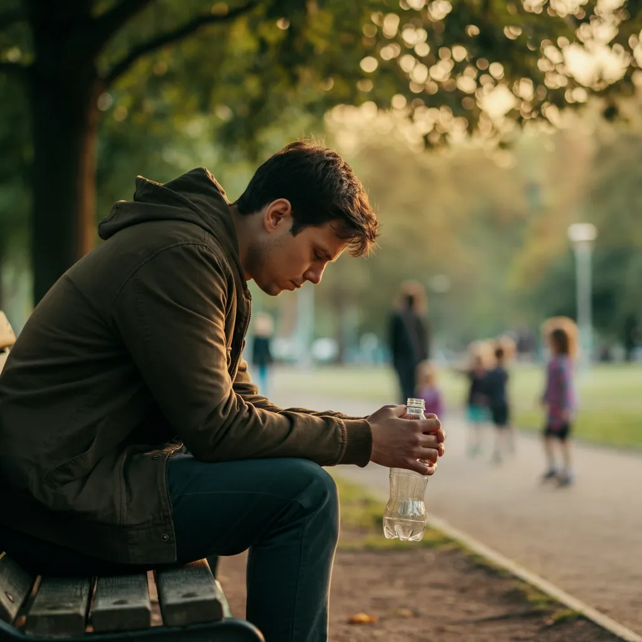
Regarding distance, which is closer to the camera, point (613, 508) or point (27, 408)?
point (27, 408)

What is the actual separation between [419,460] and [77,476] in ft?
3.29

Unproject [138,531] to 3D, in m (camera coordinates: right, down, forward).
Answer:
(-0.47, 0.54, 2.87)

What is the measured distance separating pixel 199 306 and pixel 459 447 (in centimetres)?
1357

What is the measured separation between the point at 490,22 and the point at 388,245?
63.7 meters

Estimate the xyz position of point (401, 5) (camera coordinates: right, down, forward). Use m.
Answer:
(0.63, -2.48, 8.73)

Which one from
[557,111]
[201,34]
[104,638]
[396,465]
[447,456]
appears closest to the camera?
[104,638]

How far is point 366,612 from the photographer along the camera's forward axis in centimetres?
555

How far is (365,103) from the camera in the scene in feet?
33.9

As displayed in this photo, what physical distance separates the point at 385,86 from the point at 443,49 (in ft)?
4.40

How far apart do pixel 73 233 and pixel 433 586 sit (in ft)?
13.3

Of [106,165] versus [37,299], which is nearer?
[37,299]

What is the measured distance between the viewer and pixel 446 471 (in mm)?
12836

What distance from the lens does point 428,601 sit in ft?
18.9

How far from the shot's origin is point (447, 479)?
1195 centimetres

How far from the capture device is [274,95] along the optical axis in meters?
12.2

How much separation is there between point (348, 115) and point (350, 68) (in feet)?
5.62

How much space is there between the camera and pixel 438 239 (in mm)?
74250

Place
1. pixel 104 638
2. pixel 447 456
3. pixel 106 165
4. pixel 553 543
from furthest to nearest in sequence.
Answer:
pixel 106 165, pixel 447 456, pixel 553 543, pixel 104 638

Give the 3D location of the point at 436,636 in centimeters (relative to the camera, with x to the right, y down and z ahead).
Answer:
(52, 144, 507)

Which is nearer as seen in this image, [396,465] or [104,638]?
[104,638]

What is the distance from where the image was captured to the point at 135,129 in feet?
51.7

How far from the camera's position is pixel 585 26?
27.3 feet
